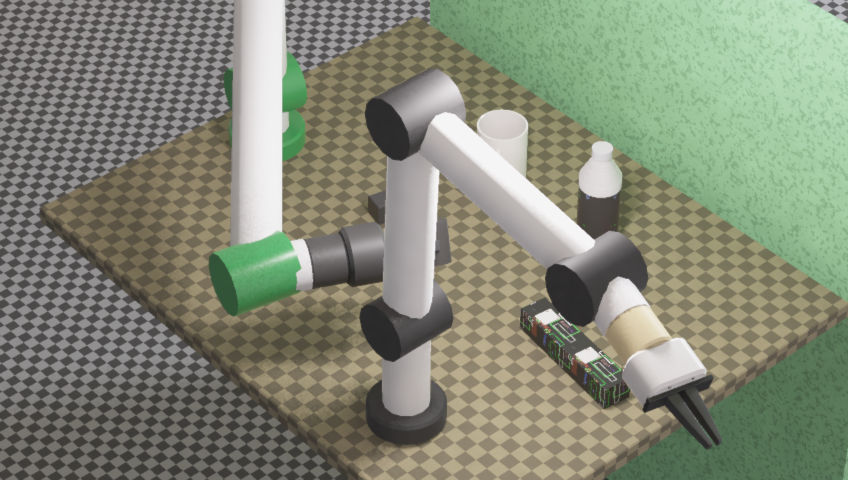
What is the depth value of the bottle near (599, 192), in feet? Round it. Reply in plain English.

The distance from the camera to the bottle near (599, 192) is 12 feet.

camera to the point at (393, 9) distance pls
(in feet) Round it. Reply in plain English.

Seen from the camera, the point at (393, 9) lies at a depth of 18 feet.

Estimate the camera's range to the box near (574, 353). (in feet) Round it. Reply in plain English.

Along the camera's viewing axis, the box near (574, 353) is 11 feet out.

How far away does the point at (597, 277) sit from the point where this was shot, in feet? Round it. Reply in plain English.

The camera sees the point at (597, 277) at a depth of 10 feet.

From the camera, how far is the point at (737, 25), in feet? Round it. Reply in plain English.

The camera sees the point at (737, 25) at a depth of 12 feet.

